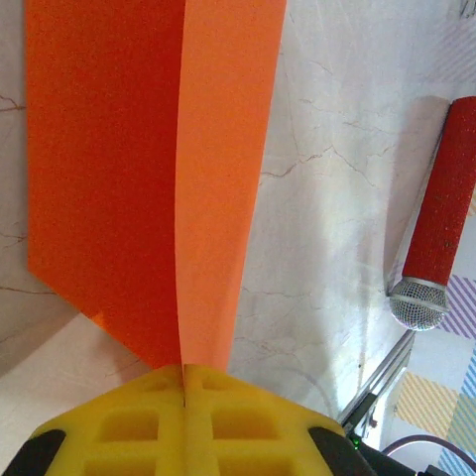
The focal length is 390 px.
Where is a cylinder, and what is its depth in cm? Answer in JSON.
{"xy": [444, 198], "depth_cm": 37.4}
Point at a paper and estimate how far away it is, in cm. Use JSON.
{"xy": [157, 169], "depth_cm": 7.7}
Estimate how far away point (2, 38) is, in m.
0.077
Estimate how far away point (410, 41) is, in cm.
25.9
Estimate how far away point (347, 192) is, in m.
0.240
